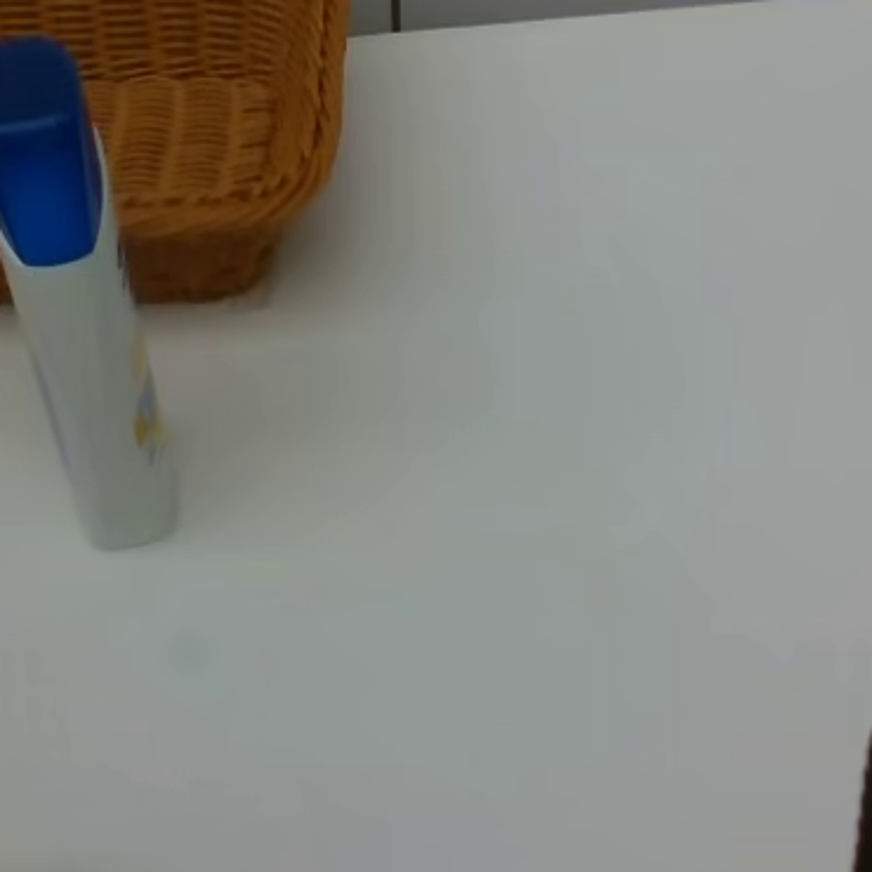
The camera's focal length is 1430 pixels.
### The white bottle at column 41, row 170, left or right of the fingertips, and how much?
Close to 55 millimetres left.

### How far ahead of the fingertips is the white bottle at column 41, row 170, measured along the gripper's pointing direction?
That'd be 257 millimetres.

